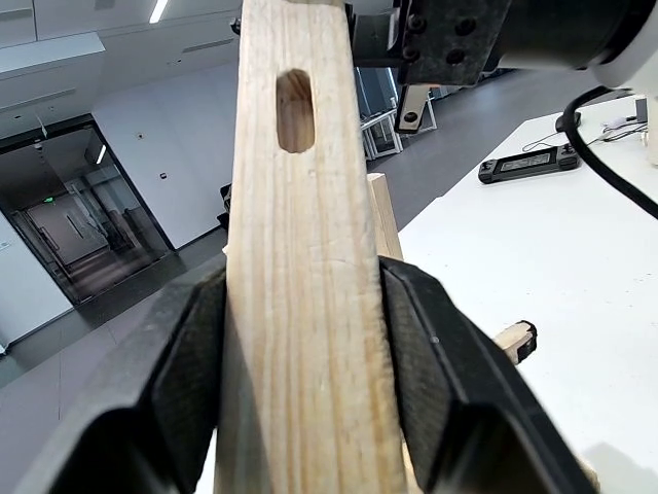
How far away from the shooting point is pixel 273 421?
2.67 inches

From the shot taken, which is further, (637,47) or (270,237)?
(637,47)

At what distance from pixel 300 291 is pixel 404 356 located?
0.028 m

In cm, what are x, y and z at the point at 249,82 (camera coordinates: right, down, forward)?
(-2.2, -5.1, 9.3)

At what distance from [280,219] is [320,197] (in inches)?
0.49

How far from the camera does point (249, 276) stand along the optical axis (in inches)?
3.06

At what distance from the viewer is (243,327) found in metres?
0.074

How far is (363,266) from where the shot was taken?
78 millimetres

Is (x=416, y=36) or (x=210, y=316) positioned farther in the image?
(x=416, y=36)

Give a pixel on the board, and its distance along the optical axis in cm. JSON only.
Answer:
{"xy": [304, 267], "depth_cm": 7.8}

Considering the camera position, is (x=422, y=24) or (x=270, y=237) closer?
(x=270, y=237)

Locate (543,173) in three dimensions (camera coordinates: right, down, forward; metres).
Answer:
(0.521, -0.196, 0.737)

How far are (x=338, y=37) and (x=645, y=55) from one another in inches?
5.37

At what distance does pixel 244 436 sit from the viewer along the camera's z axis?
0.067m

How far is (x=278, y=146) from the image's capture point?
88 millimetres

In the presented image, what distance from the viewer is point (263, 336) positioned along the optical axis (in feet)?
0.240

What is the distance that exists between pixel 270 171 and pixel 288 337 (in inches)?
1.76

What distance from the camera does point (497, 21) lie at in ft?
0.383
